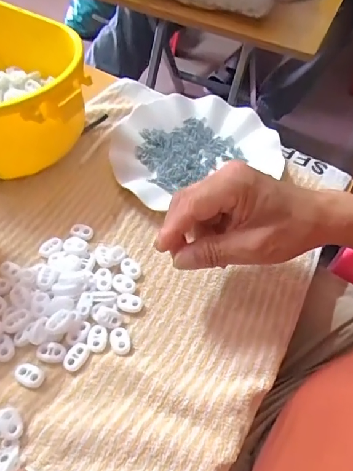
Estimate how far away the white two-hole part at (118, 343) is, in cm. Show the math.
Endpoints: (120, 327), (120, 355)
Actual size ≈ 2.3 cm
Size in pixels = 355 - 327 = 28 px
Focal length ≈ 420 px
Distance from the camera = focal length × actual size / size in pixels = 420 × 2.3 / 28 = 34.5 cm
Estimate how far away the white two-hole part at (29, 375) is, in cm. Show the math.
Endpoints: (14, 375), (45, 375)
Actual size ≈ 2.3 cm
Size in pixels = 45 - 14 = 31 px
Distance from the camera = focal length × actual size / size in pixels = 420 × 2.3 / 31 = 31.2 cm
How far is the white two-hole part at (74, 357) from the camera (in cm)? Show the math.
Endpoints: (87, 345), (64, 368)
Actual size ≈ 2.5 cm
Size in pixels = √((87 - 64)² + (368 - 345)²) = 33 px
Distance from the camera = focal length × actual size / size in pixels = 420 × 2.5 / 33 = 31.8 cm
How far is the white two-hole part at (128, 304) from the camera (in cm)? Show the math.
Endpoints: (116, 303), (143, 303)
Actual size ≈ 2.3 cm
Size in pixels = 143 - 116 = 27 px
Distance from the camera = focal length × actual size / size in pixels = 420 × 2.3 / 27 = 35.8 cm
